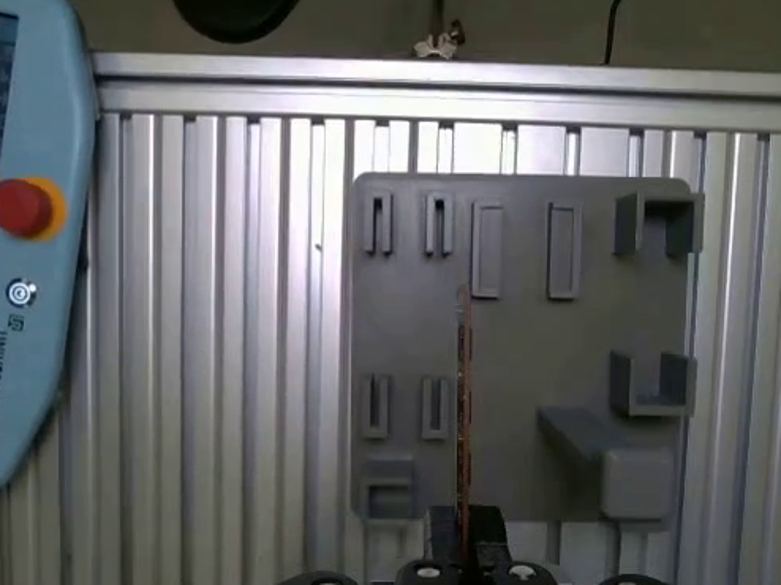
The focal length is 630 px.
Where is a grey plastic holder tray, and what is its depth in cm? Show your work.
Pixel: (574, 261)
Edges: (520, 519), (524, 177)
Span in pixels = sqrt((524 - 520)^2 + (519 - 177)^2) = 342 px
Physical span: about 21.3 cm
Distance from the camera = focal length * physical span / span in pixels = 630 * 21.3 / 342 = 39.2 cm
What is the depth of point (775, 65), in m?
1.17
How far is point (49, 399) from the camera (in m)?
0.37
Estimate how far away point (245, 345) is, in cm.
39.4
